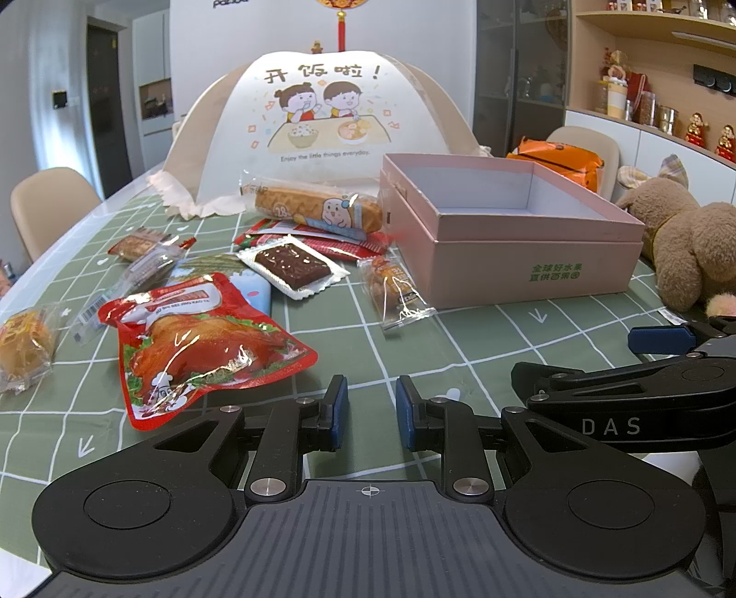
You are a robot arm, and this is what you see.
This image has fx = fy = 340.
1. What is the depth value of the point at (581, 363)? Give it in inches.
Approximately 7.3 inches.
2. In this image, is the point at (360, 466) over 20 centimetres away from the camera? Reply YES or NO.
NO
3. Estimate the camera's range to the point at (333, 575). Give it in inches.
Close to 1.5 inches.
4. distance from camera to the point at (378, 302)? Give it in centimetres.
The camera is 23.2 centimetres from the point at (378, 302).
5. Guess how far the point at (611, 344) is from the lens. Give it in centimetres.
19.8 centimetres from the camera.
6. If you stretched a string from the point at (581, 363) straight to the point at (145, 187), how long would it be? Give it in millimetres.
Around 781 millimetres.
